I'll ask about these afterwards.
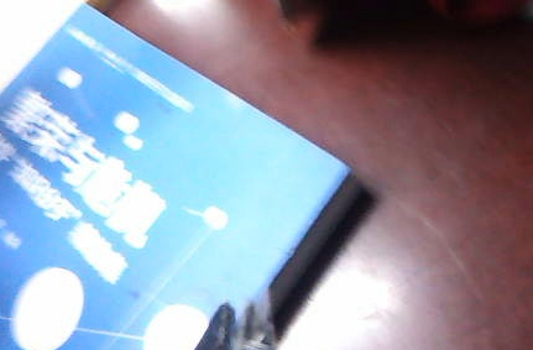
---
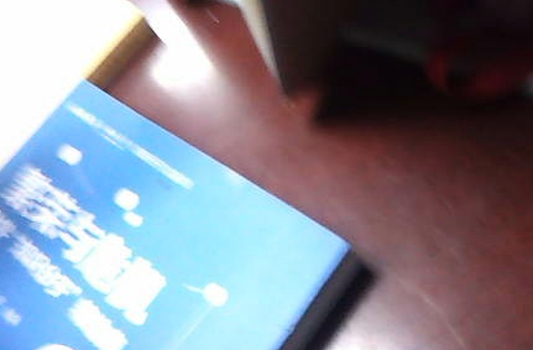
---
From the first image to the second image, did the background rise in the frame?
no

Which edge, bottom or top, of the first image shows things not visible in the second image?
bottom

